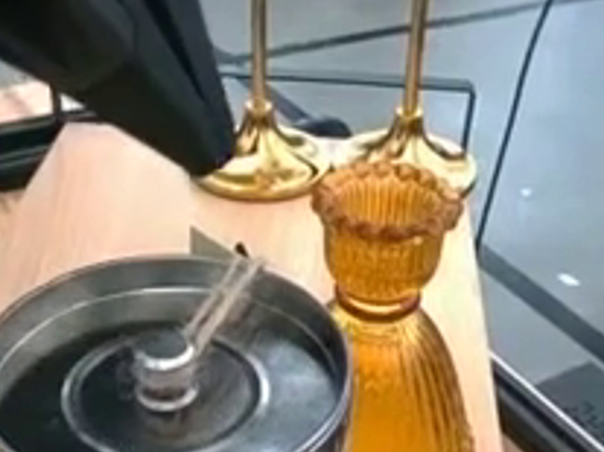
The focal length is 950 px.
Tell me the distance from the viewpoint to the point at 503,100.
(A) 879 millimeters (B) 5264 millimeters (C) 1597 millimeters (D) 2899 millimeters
(D) 2899 millimeters
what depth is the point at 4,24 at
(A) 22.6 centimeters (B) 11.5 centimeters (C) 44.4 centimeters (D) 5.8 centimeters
(A) 22.6 centimeters
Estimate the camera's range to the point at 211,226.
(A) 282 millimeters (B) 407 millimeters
(B) 407 millimeters
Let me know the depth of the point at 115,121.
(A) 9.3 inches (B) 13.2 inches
(A) 9.3 inches
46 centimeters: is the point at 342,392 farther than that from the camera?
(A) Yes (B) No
(B) No
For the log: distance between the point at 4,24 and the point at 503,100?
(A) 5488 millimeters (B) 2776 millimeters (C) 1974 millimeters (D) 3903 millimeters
(B) 2776 millimeters
